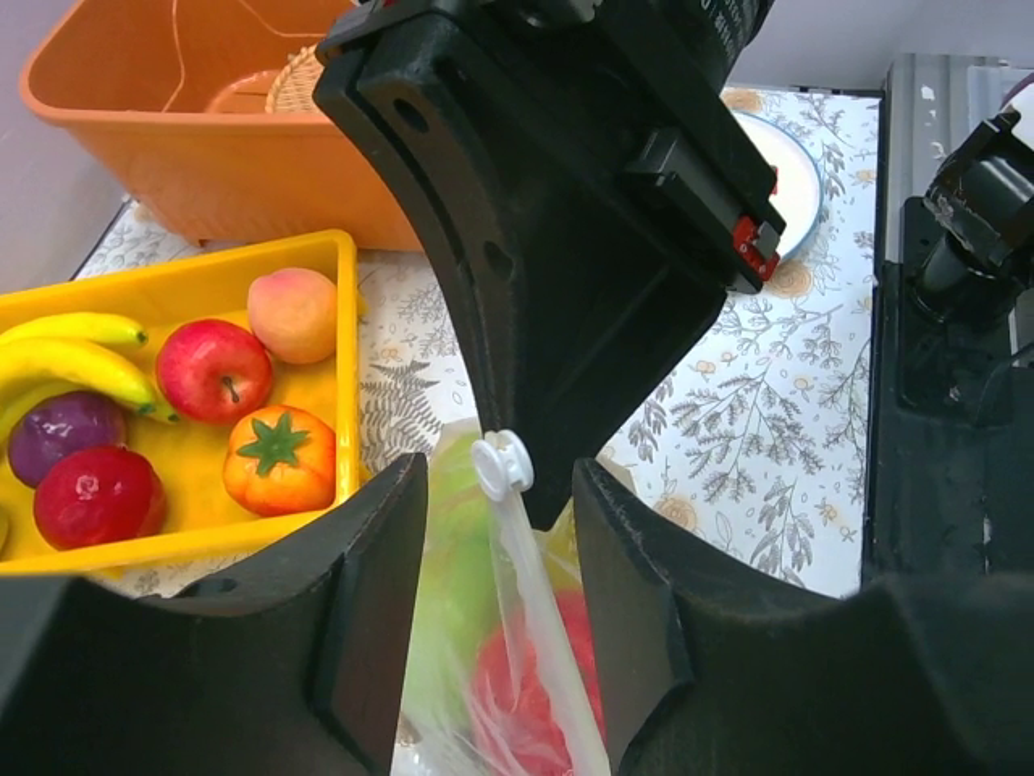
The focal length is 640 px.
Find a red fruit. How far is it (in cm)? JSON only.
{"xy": [102, 493], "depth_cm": 40.8}
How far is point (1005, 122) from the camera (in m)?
0.347
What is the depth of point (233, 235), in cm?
55.7
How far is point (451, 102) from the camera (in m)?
0.109
